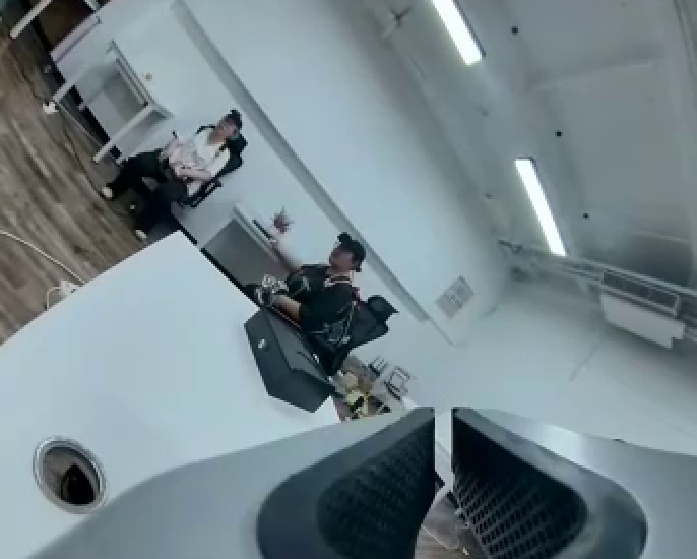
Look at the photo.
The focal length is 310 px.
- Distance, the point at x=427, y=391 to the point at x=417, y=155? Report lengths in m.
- Approximately 2.980m.
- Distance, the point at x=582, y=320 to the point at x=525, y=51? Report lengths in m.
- Approximately 3.056m.
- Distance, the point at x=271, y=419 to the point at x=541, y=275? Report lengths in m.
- Approximately 4.255m.
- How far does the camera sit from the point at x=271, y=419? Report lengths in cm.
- The depth is 51.9cm.
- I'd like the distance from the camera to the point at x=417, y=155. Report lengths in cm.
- It's 324.0cm away.
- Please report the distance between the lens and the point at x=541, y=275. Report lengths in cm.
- About 371.0cm from the camera.
